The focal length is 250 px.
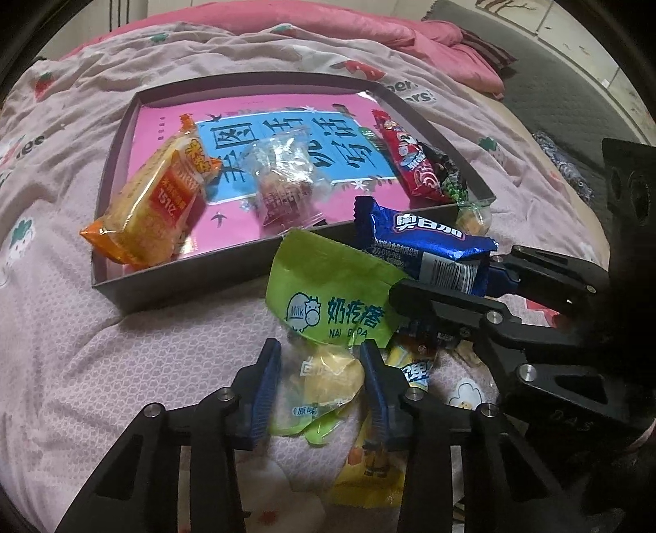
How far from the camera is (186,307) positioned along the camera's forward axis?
0.115 m

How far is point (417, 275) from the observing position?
10.8cm

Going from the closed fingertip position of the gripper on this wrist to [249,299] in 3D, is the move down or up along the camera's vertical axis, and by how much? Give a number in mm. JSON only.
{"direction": "up", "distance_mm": 25}

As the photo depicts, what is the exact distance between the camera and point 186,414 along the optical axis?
68 millimetres

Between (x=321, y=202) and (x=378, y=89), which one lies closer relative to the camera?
(x=321, y=202)

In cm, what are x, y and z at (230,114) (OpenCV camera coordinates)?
(-8.9, -16.1, 19.4)

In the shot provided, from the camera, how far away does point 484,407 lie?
64 mm

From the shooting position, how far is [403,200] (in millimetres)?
189

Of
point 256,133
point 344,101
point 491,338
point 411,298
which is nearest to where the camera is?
point 491,338

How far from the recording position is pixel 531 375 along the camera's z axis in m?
0.055

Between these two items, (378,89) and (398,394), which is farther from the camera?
(378,89)

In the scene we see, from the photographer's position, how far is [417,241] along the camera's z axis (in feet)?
0.349

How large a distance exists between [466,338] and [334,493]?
0.092 meters

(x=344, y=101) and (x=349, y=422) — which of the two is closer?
(x=349, y=422)

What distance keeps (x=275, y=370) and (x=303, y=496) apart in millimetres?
67

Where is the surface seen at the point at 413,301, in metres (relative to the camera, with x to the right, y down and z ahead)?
(0.040, 0.009, 0.106)

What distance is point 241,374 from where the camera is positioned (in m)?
0.089

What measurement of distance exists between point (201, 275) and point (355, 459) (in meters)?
0.110

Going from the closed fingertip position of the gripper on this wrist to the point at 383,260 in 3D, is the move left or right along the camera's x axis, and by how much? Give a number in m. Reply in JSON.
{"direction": "right", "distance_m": 0.025}

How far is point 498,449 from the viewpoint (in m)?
0.046

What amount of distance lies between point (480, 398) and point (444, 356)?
42 millimetres

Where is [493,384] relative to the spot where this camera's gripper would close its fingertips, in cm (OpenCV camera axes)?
(11.6, 3.6, 0.3)

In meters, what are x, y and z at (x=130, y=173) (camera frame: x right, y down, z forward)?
(-0.143, -0.080, 0.136)

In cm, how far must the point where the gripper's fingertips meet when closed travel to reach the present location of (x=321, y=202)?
9.4

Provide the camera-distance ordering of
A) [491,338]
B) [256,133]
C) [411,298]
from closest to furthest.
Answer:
[491,338], [411,298], [256,133]

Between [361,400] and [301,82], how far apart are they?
320 millimetres

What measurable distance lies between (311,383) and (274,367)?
1.8 cm
